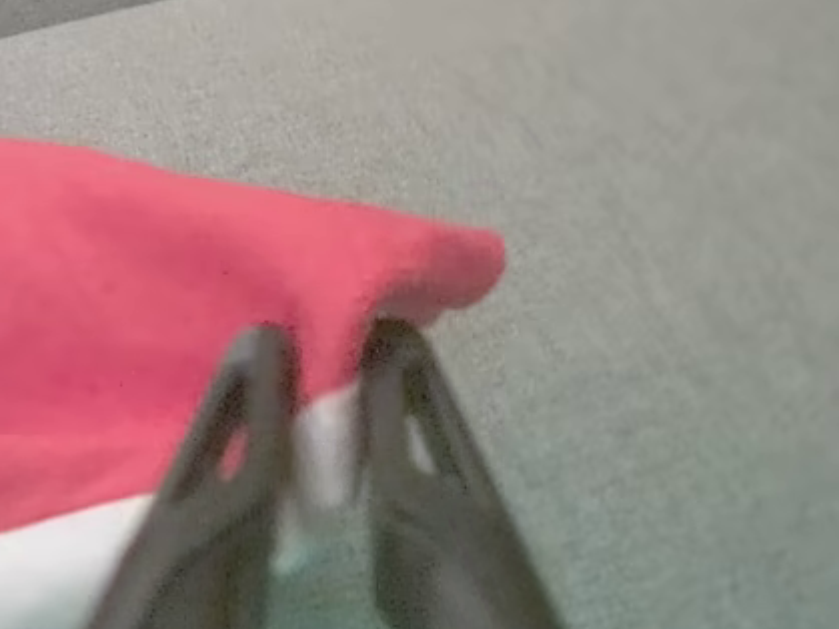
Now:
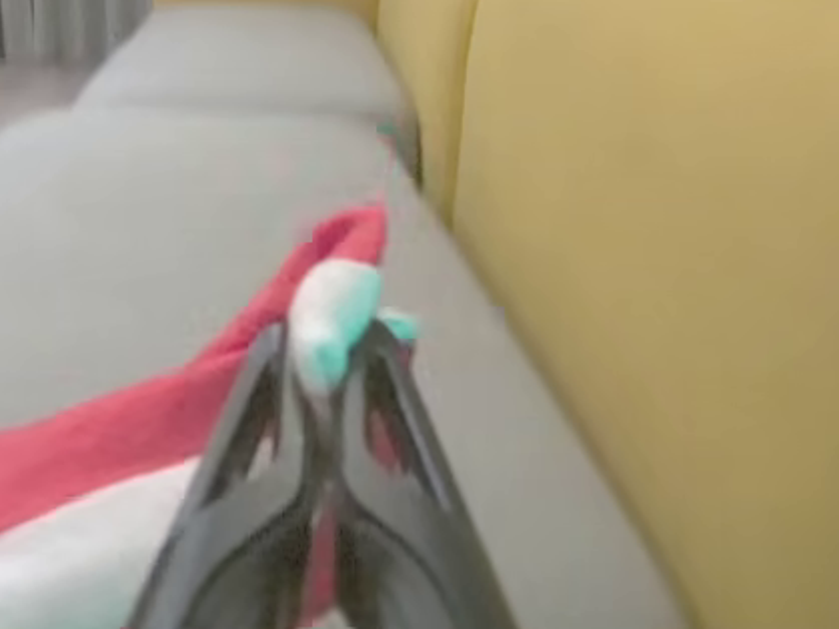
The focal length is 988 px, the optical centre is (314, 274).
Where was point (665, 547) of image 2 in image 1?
out of view
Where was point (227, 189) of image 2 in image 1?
out of view
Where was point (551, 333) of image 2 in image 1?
out of view
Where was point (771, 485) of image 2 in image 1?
out of view
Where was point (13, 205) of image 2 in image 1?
out of view
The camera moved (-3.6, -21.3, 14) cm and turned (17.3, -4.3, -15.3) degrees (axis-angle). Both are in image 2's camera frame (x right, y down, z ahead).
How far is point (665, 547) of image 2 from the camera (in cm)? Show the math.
Same point in image 1: out of view, so can't triangulate
Depth ≈ 59.8 cm
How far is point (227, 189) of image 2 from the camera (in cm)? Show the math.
Same point in image 1: out of view, so can't triangulate
Depth ≈ 101.7 cm
